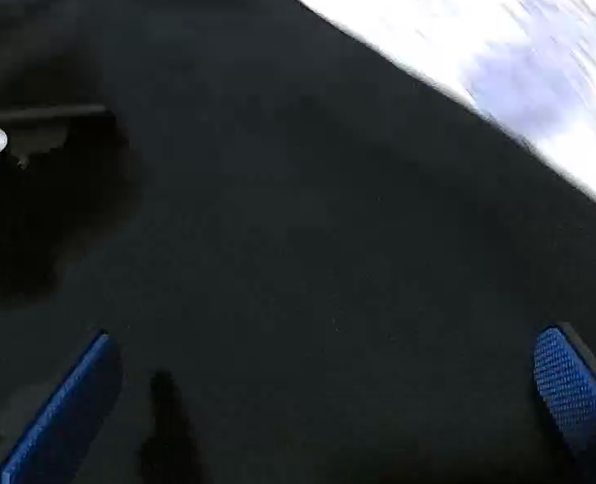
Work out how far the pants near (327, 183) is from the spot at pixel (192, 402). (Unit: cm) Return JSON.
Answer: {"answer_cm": 8.5}
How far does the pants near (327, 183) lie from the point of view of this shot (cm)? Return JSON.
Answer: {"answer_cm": 17.4}
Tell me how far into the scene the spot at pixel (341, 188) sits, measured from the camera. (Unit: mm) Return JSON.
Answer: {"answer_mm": 172}
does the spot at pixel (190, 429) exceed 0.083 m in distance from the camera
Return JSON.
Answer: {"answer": true}
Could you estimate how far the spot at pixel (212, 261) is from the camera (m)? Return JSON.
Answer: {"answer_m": 0.159}
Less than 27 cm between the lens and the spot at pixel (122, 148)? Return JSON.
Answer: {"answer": true}
